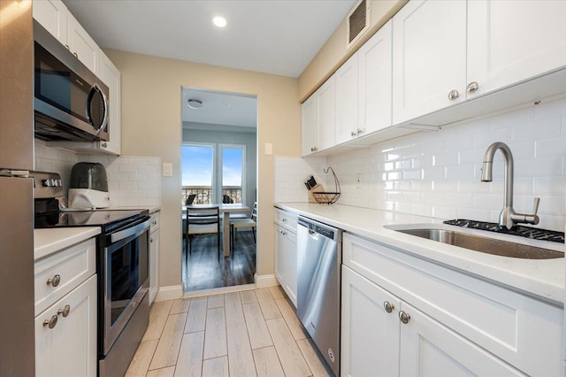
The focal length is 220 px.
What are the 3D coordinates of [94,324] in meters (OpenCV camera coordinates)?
(-0.89, 0.64, 1.06)

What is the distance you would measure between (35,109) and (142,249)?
101cm

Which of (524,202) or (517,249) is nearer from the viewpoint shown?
(517,249)

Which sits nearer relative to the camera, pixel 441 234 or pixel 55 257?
pixel 55 257

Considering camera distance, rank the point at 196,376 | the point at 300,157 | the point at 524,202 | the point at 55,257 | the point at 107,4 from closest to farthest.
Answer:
the point at 55,257
the point at 524,202
the point at 196,376
the point at 107,4
the point at 300,157

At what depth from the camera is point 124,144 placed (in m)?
2.18

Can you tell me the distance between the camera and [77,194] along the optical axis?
1777mm

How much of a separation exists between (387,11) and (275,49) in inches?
44.4

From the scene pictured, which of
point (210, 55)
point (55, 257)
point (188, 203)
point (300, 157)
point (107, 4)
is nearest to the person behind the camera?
point (55, 257)

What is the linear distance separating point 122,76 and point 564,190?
124 inches

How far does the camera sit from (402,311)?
0.83 metres

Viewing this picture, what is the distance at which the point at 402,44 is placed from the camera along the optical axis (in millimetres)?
1254

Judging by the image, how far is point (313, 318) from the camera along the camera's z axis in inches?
58.6

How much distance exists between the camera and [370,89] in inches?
60.0

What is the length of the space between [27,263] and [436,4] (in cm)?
178

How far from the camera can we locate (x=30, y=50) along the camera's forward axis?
0.53 m

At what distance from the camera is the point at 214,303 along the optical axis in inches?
85.0

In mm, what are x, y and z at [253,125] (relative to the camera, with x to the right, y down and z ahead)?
(-717, -1531, 5434)

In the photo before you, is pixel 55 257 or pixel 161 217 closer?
pixel 55 257

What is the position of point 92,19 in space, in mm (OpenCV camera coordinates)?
(-1487, -1322, 1752)

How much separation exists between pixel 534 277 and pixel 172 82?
2.78m

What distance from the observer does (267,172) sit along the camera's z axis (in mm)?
2598

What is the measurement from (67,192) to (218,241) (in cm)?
204
